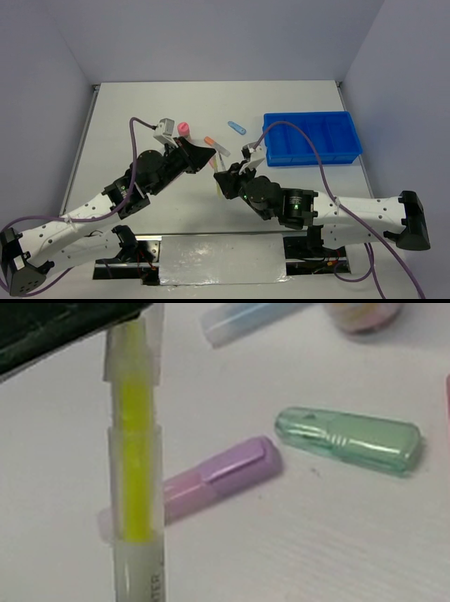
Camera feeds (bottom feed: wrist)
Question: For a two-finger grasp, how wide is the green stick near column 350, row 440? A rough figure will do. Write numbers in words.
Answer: Three centimetres

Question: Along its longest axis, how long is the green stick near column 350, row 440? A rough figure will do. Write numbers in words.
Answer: Nine centimetres

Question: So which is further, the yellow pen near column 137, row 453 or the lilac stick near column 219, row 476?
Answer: The lilac stick

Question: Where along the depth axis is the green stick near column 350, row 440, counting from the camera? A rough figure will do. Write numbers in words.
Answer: Forty centimetres

